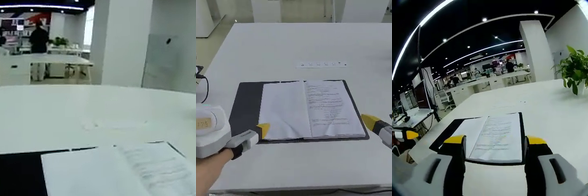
how about the point at (20, 20), is it farther than 9 m from the camera
True or false? Answer: False
What's the depth of the point at (190, 144) in this frame in metres? Answer: About 0.6 m from the camera.
quick q: the point at (157, 45) under 5 m from the cam? True or false? Answer: True
How far away from the viewer does the point at (169, 143) sit in metres? Answer: Maybe 0.6 m.
What's the as-the-crow-flies distance from the point at (169, 143) to the point at (158, 46) in metres? Answer: I get 3.3 m.
Can you measure the point at (42, 10) to the point at (20, 20) in metres? Answer: About 1.8 m apart.
Is the point at (158, 46) located more distant from the camera compared to the point at (42, 10)? True or false? Answer: False
